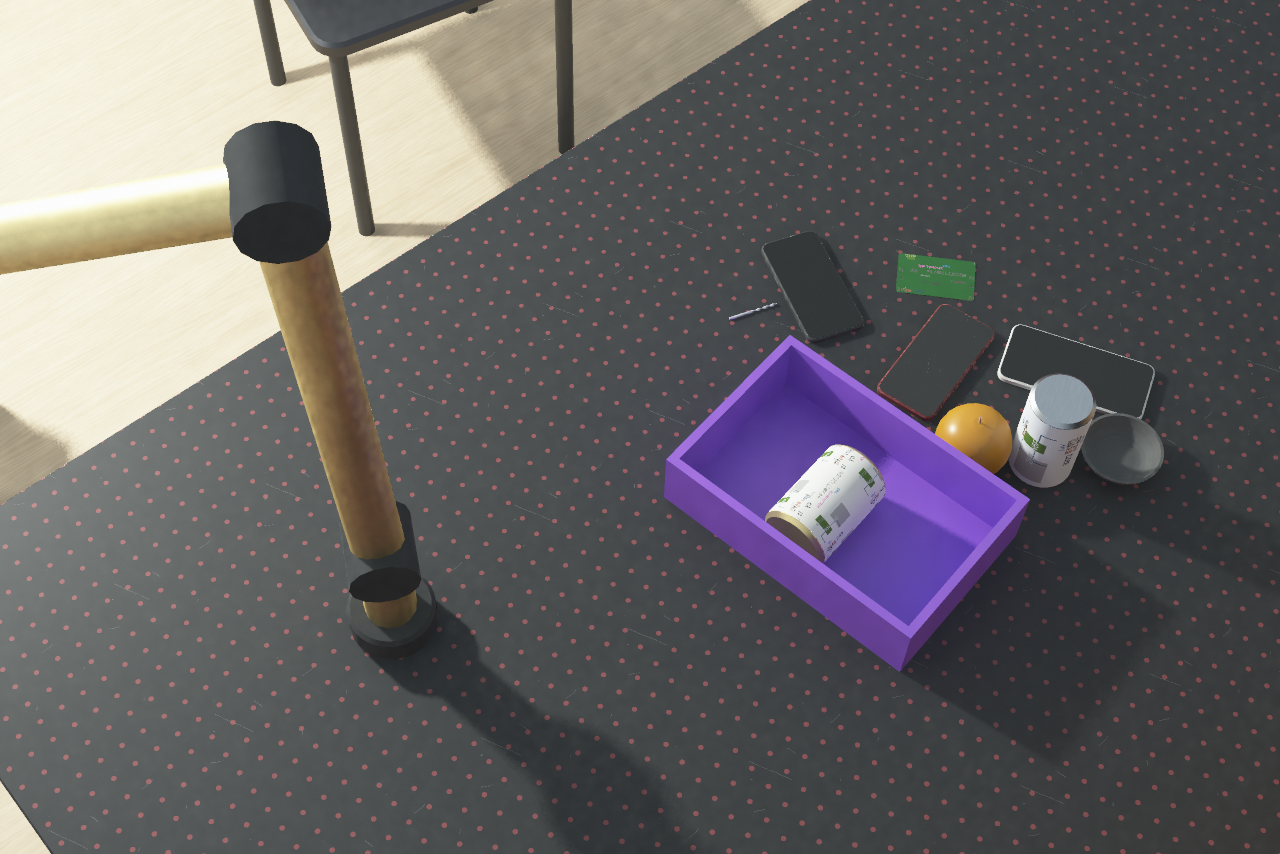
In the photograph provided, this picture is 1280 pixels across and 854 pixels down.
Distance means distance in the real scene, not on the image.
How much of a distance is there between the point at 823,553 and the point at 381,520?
17.89 inches

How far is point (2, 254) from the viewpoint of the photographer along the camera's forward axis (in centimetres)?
135.4

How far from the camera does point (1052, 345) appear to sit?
2.03 m

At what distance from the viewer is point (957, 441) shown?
6.241 ft

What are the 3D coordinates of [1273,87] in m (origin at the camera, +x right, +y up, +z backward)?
(0.757, 0.406, -2.250)

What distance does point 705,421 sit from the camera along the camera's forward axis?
189.5 cm

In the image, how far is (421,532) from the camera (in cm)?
190.7

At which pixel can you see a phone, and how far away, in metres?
(812, 287), 2.069 metres

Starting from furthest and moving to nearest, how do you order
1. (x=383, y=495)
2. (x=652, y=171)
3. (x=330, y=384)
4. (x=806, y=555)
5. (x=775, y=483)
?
(x=652, y=171) → (x=775, y=483) → (x=806, y=555) → (x=383, y=495) → (x=330, y=384)

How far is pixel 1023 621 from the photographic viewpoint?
186.6 centimetres

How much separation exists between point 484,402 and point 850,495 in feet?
1.33

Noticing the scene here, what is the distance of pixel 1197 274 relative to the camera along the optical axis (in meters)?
2.10

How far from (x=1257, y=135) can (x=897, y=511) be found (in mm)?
690

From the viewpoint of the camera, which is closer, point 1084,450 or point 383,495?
point 383,495

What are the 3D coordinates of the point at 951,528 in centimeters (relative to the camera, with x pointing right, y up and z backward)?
(31.7, -10.3, -191.8)

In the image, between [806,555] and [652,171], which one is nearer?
[806,555]

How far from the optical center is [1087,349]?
203.2cm

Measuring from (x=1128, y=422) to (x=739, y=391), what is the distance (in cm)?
41.5
